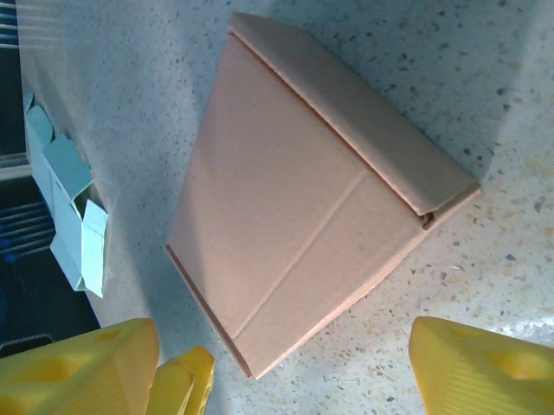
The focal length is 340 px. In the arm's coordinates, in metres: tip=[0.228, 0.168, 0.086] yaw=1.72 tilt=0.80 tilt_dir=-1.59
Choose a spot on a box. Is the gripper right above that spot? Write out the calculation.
Box: pixel (314, 186)
Spot straight below the gripper: (357, 286)
Offset right in the image ~ -0.018 m
Offset up in the image ~ 0.033 m
Image right, in the arm's axes = (cos(yaw), sin(yaw)) = (cos(1.72), sin(1.72)) = (-0.149, 0.989)
Image up, in the arm's axes = (-sin(yaw), cos(yaw)) = (-0.989, -0.149)
Move = offset right * image right + offset up * image up = -0.018 * (-0.149, 0.989) + 0.033 * (-0.989, -0.149) = (-0.030, -0.023) m
Goal = tip + move = (0.228, 0.168) + (-0.030, -0.023) = (0.198, 0.145) m
Distance to move = sqrt((-0.030)**2 + (-0.023)**2) = 0.038 m
Lined up (within 0.02 m)? 0.038 >= 0.02, so no
